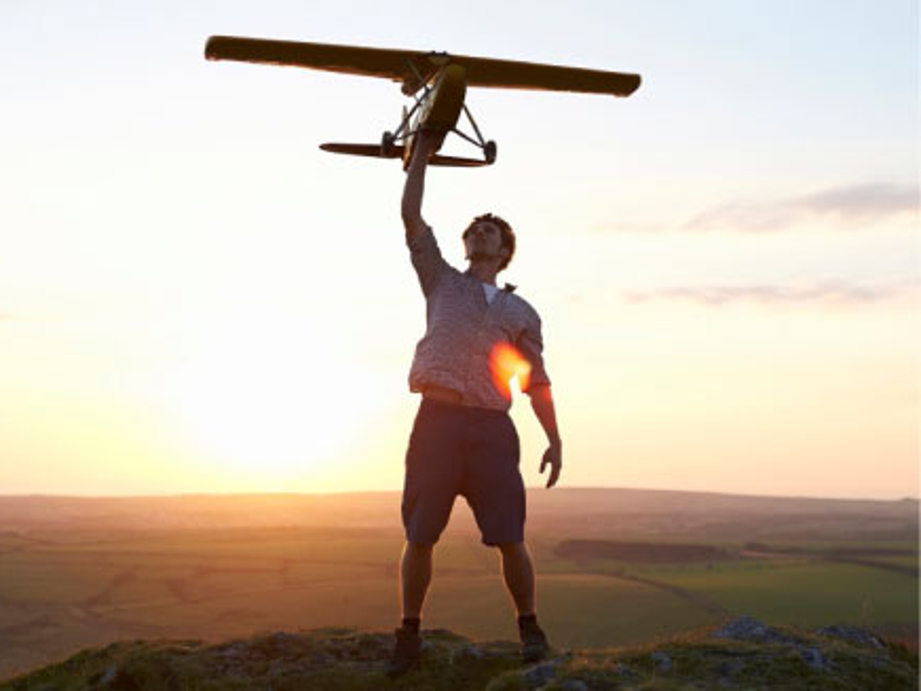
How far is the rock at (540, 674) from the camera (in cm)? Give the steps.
Opposite edges: (527, 683), (556, 663)
True size ≈ 23.2 cm
Size in pixels = √((556 - 527)² + (683 - 663)²) = 35 px
Focal length ≈ 990 px
Depth = focal length · true size / size in pixels = 990 · 23.2 / 35 = 656.2 cm
